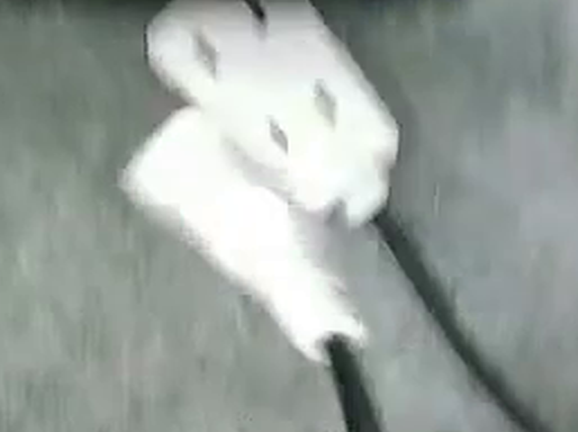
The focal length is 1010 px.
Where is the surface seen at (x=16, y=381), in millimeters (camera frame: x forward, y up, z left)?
(238, -37, 60)

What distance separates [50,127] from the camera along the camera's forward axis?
22.9 centimetres

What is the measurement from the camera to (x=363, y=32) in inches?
9.01

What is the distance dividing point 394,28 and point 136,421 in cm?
10.7

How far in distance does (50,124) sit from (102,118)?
0.011 meters

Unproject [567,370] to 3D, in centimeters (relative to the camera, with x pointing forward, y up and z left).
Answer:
(24.4, -3.8, -6.9)

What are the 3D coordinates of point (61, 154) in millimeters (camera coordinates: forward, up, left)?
(230, 13, 48)

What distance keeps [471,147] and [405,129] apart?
0.016 meters

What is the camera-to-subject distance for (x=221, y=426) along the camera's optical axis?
0.793 ft

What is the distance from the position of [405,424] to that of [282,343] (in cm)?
3.7

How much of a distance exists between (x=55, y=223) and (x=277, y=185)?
0.051 meters

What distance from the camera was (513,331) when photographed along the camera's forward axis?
0.242 metres

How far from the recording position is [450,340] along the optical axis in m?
0.241

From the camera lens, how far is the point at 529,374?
24.4cm

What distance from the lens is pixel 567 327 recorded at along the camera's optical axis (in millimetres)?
242

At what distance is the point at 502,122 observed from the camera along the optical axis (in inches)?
9.18

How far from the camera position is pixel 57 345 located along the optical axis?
237mm

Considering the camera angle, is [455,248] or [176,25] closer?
[176,25]

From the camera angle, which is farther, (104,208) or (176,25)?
(104,208)

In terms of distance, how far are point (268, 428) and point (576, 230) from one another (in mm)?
88
